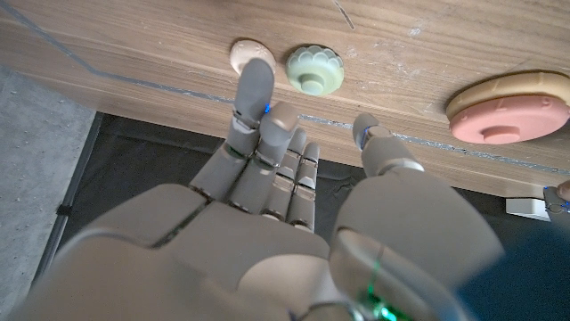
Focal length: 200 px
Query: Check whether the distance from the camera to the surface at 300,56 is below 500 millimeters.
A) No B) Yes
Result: B) Yes
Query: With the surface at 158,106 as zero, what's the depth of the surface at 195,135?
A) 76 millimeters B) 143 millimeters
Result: B) 143 millimeters
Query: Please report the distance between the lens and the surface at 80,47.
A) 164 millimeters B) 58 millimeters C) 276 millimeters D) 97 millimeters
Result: C) 276 millimeters
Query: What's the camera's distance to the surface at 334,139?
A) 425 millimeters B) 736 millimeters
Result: A) 425 millimeters
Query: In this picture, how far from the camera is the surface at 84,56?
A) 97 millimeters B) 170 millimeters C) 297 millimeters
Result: C) 297 millimeters
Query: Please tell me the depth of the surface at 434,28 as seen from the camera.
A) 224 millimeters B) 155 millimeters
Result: B) 155 millimeters
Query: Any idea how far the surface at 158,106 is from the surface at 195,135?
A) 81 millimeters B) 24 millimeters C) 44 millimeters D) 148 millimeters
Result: D) 148 millimeters
